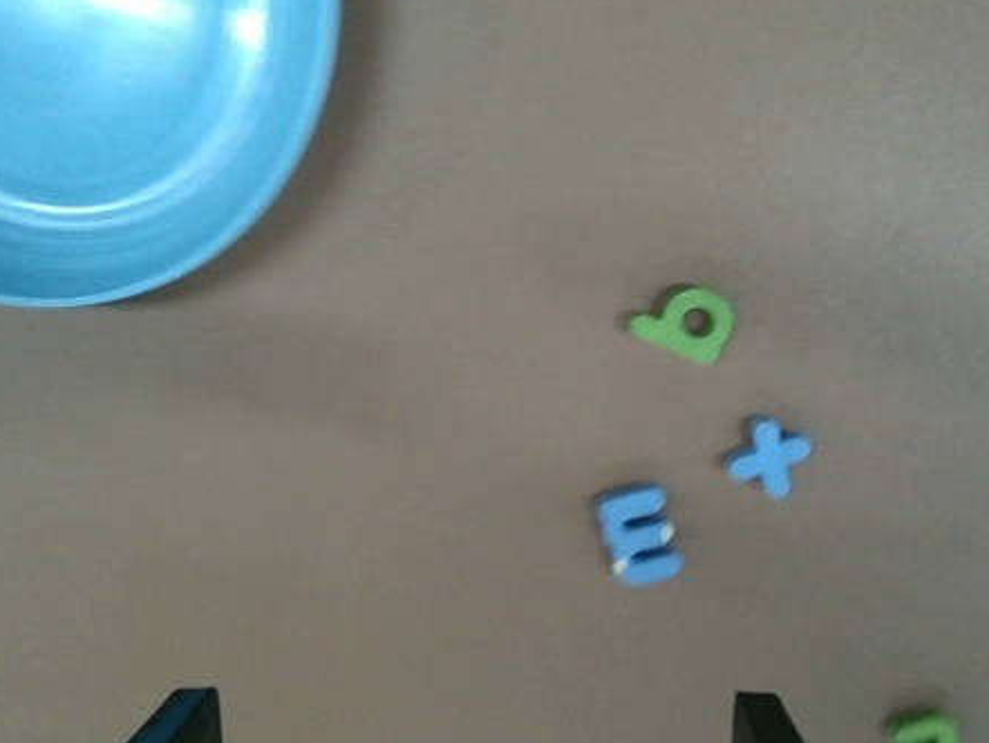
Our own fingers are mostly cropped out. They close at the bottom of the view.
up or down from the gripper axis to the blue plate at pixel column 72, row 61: Up.
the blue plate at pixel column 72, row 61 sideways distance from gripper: Left 5.4 in.
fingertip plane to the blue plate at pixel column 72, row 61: 4.9 in.
